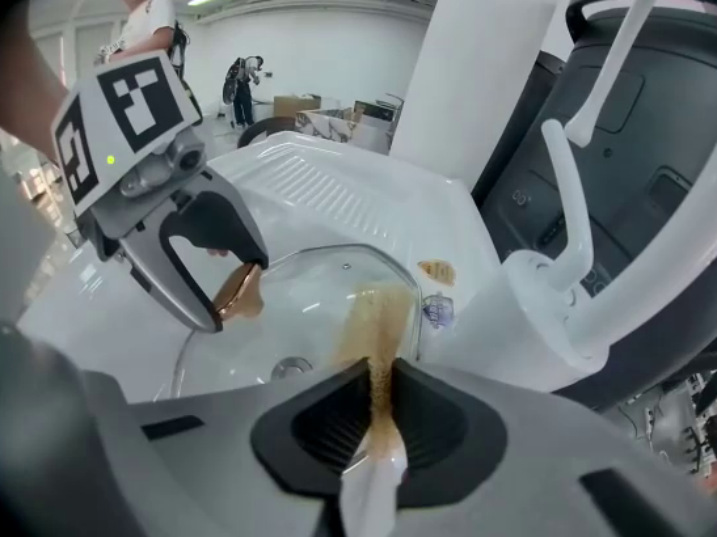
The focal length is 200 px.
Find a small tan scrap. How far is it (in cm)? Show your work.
Location: (437, 273)
Endpoints: (423, 262), (455, 277)
Size in the image = √((455 − 423)² + (277 − 262)²) = 35 px
Actual size ≈ 4.2 cm
Distance = focal length × actual size ÷ size in the image = 200 × 4.2 ÷ 35 = 24.0 cm
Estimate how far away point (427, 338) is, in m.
0.148
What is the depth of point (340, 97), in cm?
327.2
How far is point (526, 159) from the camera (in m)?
0.361
